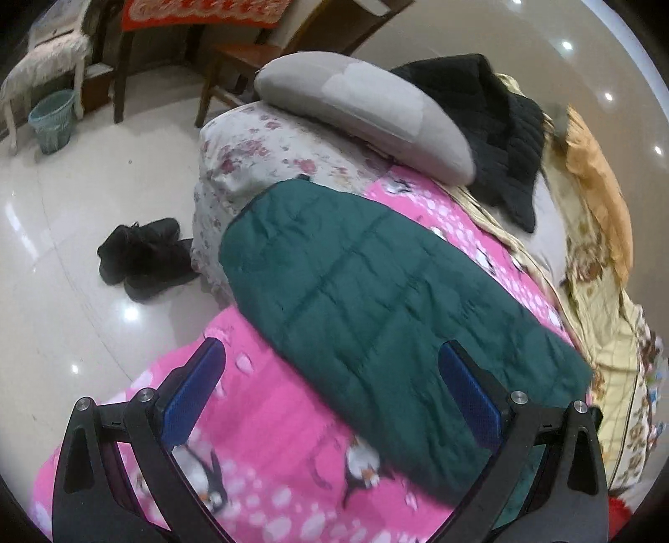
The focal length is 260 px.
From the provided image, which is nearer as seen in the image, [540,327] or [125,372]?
[540,327]

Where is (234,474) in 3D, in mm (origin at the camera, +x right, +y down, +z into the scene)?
(-51, 105, 96)

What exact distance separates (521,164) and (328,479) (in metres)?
0.735

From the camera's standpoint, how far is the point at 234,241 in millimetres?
183

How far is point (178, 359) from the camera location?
125 millimetres

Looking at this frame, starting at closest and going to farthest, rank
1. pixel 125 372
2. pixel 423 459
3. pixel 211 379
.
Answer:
pixel 211 379
pixel 423 459
pixel 125 372

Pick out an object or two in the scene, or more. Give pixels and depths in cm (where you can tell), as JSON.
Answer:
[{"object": "grey pillow", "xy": [364, 113], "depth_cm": 31.9}, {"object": "green basket", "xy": [52, 121]}, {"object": "black jacket", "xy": [498, 134], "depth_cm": 48.2}, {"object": "blanket", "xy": [259, 418], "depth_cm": 11.8}]

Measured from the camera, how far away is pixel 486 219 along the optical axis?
0.415m

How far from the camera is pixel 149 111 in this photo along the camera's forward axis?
0.834 meters

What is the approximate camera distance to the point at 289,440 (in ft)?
0.395

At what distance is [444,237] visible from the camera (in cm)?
32.5

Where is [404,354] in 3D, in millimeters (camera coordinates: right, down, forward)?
(45, 50, 148)

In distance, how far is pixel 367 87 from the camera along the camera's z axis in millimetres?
338

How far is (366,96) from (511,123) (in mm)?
444

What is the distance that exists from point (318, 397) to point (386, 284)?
0.268 ft

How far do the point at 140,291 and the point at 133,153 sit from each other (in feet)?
1.994

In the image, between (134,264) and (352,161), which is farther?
(134,264)

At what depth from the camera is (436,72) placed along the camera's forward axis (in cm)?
49.5
